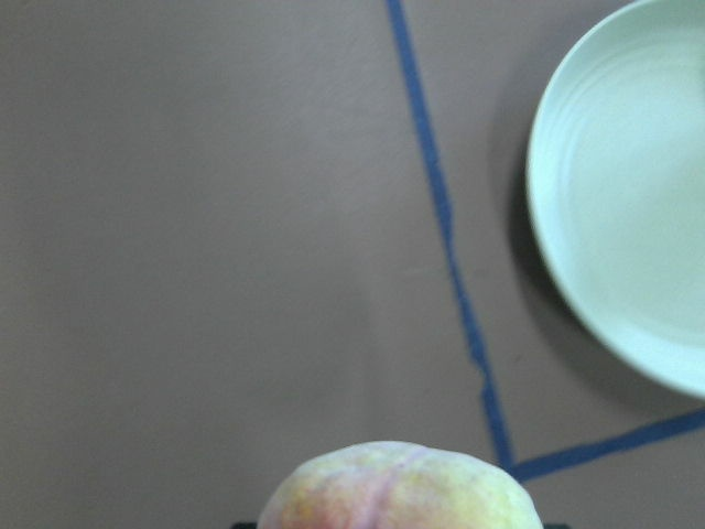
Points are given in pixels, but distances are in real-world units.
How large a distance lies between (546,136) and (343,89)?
122mm

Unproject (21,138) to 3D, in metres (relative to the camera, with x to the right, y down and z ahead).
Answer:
(-0.193, -0.072, 0.294)

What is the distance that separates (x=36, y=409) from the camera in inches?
10.71

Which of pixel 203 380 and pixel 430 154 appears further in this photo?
pixel 430 154

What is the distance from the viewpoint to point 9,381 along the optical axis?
274mm

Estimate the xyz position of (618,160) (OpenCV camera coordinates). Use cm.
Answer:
(15.5, -6.0, 29.7)

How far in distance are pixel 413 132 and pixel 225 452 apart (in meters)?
0.210

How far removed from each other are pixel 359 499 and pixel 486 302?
0.183 meters

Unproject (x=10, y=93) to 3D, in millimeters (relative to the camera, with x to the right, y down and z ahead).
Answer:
(-202, -100, 298)

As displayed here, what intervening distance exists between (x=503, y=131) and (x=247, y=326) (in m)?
0.190

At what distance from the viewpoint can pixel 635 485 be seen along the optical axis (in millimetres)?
279

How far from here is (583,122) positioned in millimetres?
295

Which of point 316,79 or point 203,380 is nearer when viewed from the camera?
point 203,380

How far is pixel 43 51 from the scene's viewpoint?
0.303 metres

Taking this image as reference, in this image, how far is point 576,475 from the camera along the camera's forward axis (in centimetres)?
27.8

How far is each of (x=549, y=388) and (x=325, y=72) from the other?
8.88 inches

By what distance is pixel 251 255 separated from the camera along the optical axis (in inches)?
11.39

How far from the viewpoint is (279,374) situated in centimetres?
28.0

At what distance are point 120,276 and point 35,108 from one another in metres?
0.113

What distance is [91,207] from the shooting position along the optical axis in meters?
0.290

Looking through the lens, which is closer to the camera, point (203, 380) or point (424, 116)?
point (203, 380)
